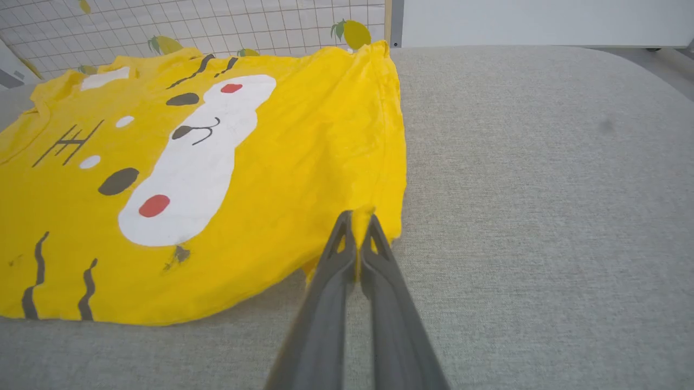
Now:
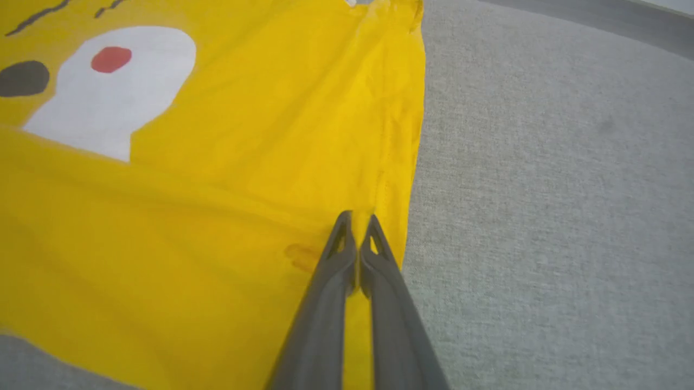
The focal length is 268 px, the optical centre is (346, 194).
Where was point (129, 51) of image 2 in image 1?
[239, 84]
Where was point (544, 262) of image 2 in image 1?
[482, 121]
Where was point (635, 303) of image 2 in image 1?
[546, 131]
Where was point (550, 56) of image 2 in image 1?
[466, 54]
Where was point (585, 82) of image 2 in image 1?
[489, 60]
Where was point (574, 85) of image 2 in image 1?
[483, 62]
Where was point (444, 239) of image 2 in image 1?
[423, 120]
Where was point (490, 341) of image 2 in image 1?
[460, 151]
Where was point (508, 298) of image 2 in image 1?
[465, 135]
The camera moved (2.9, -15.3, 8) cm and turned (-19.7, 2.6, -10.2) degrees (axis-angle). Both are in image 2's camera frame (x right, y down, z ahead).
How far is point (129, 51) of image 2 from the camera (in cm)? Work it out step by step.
Same point in image 1: (239, 84)
Lens distortion: too large to triangulate
Depth ≈ 15.5 cm
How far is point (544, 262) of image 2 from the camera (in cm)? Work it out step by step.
Same point in image 1: (482, 121)
Lens distortion: small
With the camera's turn undone = (482, 121) rotated by (19.7, -2.6, 10.2) degrees = (507, 41)
Disparity in y = 41 − 262 = -221 px
Pixels from centre = 41 − 194 = -153 px
Depth = (focal length × move down − pixels from centre × move ahead) / disparity = (268 × (-15.3) − (-153) × 8) / (-221) = (-4100.4 − (-1224)) / (-221) = -2876.4 / (-221) = 13.0 cm
